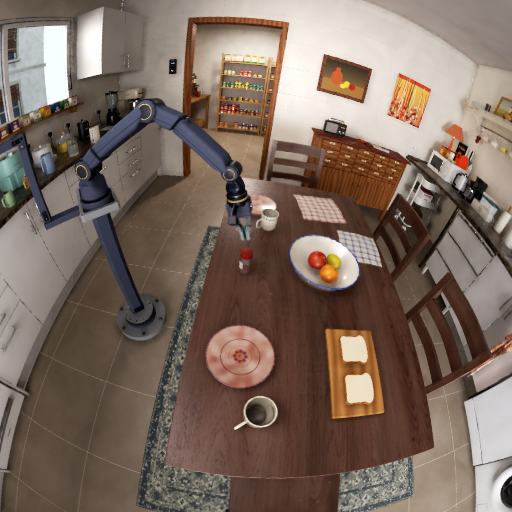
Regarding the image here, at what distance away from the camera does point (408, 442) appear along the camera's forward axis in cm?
44.7

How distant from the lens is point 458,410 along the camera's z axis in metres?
1.065

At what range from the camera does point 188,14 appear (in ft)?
4.902

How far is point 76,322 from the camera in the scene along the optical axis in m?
1.311

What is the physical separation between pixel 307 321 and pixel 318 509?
76.6 centimetres

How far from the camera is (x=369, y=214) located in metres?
2.901

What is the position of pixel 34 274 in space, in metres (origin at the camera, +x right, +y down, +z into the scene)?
(-1.410, 0.118, 1.011)

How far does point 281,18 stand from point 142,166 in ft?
7.530

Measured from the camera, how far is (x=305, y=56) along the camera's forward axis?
1841 mm

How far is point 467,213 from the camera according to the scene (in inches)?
58.48

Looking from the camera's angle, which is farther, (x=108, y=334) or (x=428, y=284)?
(x=428, y=284)

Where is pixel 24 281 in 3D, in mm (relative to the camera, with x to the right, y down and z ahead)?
(-1412, 155, 921)

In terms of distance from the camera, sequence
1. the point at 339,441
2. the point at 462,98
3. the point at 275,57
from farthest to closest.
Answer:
the point at 275,57
the point at 462,98
the point at 339,441

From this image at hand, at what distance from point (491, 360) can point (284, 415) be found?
175.8 cm

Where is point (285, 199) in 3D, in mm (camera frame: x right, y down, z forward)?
(171, -327, 1319)

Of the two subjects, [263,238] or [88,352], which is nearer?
[263,238]

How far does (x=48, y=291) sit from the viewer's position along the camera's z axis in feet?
3.785

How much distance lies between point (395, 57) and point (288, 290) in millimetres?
2921

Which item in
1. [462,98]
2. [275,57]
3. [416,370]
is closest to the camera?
[416,370]

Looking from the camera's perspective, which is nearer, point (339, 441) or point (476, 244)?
point (339, 441)

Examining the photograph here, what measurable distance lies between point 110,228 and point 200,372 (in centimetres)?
75.4

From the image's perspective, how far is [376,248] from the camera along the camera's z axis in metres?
1.103

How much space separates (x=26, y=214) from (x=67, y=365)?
99.0 cm
